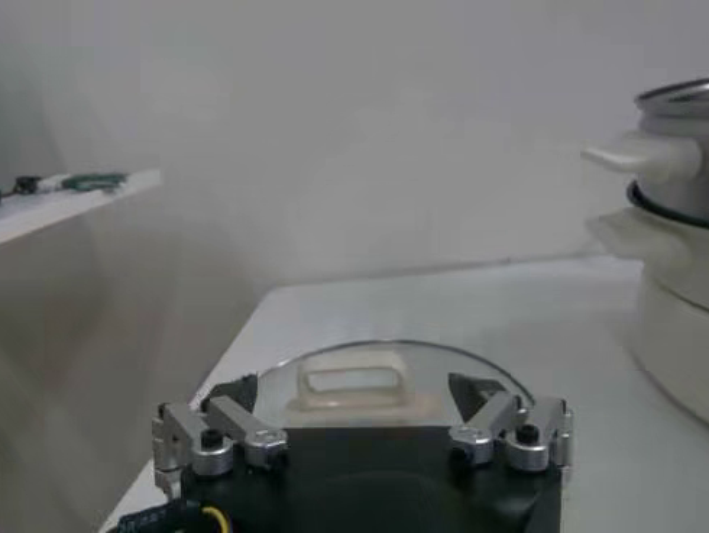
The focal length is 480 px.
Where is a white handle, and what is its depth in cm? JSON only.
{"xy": [661, 158], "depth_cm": 29.0}
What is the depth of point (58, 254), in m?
0.779
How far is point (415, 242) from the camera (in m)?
0.683
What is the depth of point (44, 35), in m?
0.665
